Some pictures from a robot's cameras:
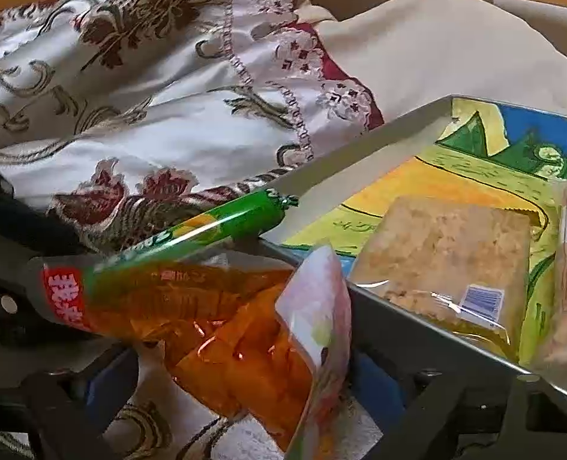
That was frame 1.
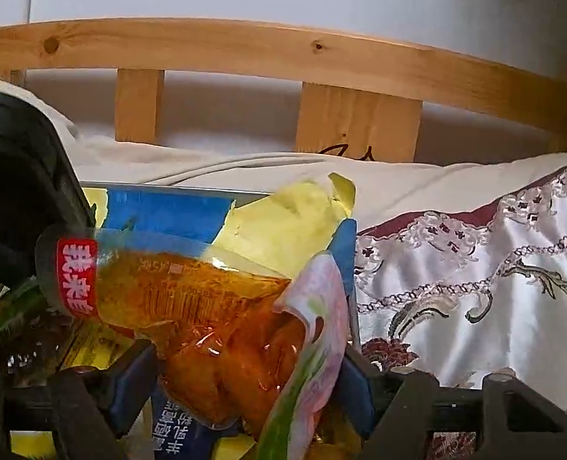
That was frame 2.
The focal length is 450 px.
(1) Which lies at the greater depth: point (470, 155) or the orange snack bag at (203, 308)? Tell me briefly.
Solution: Point (470, 155) is farther.
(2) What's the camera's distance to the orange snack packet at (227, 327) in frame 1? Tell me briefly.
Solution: That's 13.3 cm.
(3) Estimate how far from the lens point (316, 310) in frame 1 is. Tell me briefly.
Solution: Close to 11.7 cm.
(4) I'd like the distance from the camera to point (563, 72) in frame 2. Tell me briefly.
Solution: I'd estimate 44.0 cm.
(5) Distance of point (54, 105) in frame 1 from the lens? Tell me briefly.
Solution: The depth is 31.9 cm.
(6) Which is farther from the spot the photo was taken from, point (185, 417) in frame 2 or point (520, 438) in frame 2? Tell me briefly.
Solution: Point (185, 417) in frame 2 is farther.
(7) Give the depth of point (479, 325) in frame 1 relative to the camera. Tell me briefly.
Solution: Estimated at 14.3 cm.
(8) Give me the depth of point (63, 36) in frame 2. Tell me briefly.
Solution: Roughly 41.0 cm.
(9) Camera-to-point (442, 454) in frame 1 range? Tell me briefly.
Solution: Maybe 6.7 cm.
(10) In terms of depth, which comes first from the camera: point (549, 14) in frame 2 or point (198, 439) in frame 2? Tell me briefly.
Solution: Point (198, 439) in frame 2, by the look of it.
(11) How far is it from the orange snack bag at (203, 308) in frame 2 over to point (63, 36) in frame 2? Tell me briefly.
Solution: Estimated: 42.0 cm.
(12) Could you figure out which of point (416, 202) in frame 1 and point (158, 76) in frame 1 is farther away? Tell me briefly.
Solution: The farther one is point (158, 76) in frame 1.
